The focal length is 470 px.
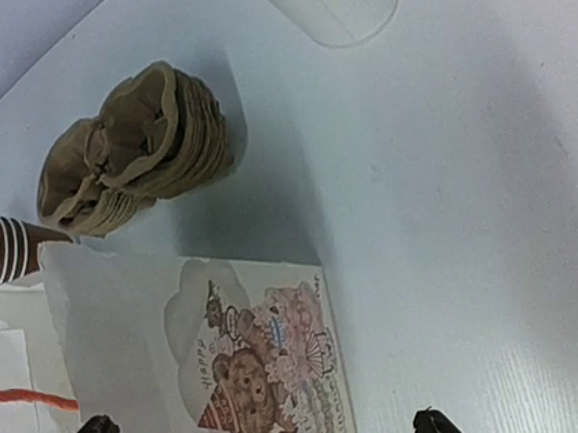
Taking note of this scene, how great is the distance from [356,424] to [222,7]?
44.4cm

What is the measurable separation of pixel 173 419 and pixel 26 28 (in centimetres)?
70.5

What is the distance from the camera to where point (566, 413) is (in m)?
0.286

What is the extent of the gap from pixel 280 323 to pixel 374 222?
0.132 meters

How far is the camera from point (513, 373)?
0.310 meters

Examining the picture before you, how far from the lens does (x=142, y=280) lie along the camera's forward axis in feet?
0.644

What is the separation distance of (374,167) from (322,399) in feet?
0.615

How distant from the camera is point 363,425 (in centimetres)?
36.0

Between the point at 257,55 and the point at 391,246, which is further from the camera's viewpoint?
the point at 257,55

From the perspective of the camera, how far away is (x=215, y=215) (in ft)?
1.507

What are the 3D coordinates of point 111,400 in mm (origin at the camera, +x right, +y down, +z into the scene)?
(-66, 70, 160)

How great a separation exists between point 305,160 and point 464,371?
222 millimetres

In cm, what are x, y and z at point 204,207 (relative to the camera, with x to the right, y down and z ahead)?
(-8.4, -0.9, 46.7)

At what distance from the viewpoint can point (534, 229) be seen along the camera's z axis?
31.6cm

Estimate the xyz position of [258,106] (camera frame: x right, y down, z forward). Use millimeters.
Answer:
(-29, -106, 451)

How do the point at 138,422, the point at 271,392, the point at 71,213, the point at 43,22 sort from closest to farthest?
the point at 138,422, the point at 271,392, the point at 71,213, the point at 43,22

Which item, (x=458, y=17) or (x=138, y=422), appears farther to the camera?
(x=458, y=17)

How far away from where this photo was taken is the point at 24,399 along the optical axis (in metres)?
0.222

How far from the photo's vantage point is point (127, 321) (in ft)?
0.597

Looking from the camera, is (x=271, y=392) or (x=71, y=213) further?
(x=71, y=213)

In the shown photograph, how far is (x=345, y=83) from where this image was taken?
0.407 m

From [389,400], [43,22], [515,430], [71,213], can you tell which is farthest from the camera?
[43,22]

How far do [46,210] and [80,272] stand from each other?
322mm
